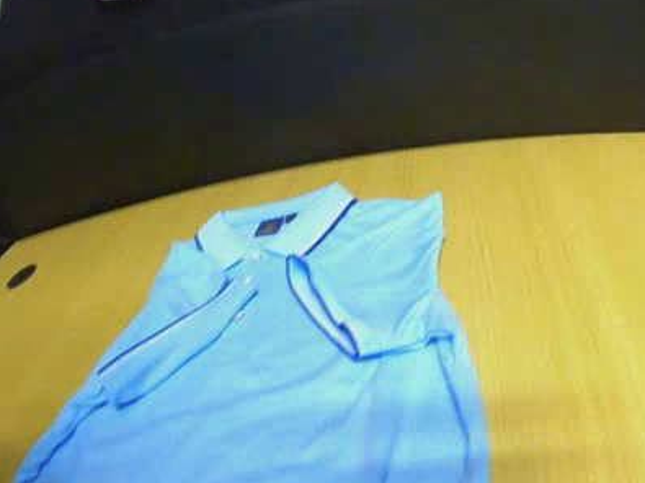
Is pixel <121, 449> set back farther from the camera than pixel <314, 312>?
Nope
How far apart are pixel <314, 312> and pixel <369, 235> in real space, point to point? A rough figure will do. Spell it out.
Twelve centimetres
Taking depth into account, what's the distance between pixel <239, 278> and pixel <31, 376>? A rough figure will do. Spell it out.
Twenty-five centimetres
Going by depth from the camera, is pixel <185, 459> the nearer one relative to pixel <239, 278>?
Yep
